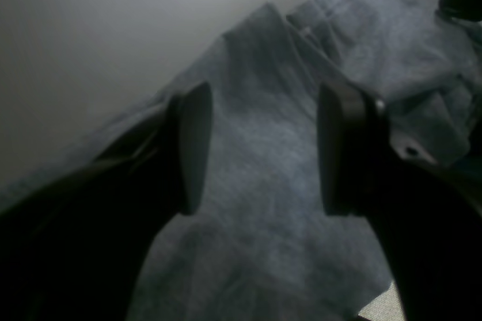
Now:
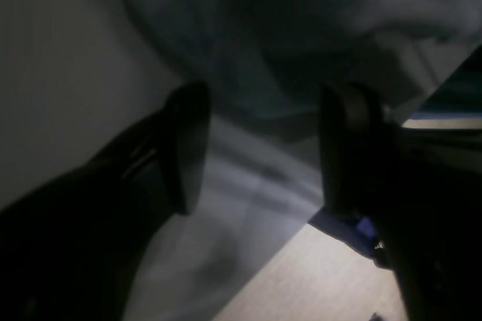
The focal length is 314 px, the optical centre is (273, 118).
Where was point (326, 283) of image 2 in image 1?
out of view
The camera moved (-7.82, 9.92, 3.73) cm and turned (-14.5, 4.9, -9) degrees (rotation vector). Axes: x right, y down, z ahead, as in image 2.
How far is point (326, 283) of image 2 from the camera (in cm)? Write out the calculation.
In image 1: out of view, so can't triangulate
Estimated depth ≈ 117.6 cm
